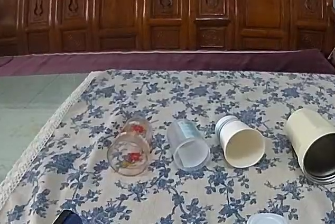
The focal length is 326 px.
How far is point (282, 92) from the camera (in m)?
0.81
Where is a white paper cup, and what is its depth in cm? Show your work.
Pixel: (241, 141)
Opposite edges: (221, 148), (260, 133)
Size in the image = sqrt((260 - 221)^2 + (148 - 133)^2) = 42 px
Actual size: about 6.8 cm
Depth = focal length * actual size / size in the image = 326 * 6.8 / 42 = 52.8 cm
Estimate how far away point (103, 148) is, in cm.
57.3
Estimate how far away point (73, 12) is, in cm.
151.0
